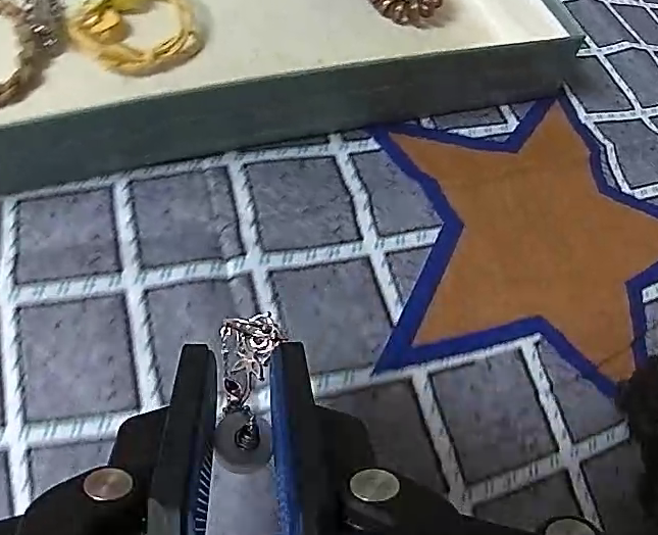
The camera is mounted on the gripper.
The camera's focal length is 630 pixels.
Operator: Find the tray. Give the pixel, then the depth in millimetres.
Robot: x=196, y=114, 193 mm
